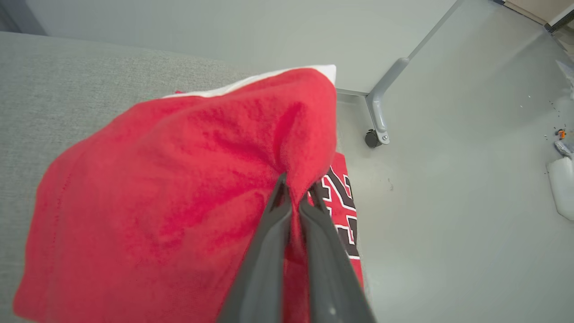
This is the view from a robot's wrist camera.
Between the point at <357, 60> and the point at <342, 212>, the object deeper in the scene is the point at <357, 60>.
Looking at the point at <206, 15> and the point at <55, 54>, the one further back is the point at <206, 15>.
The vector from the point at <342, 212> to the point at <55, 54> has a length of 34.2 cm.
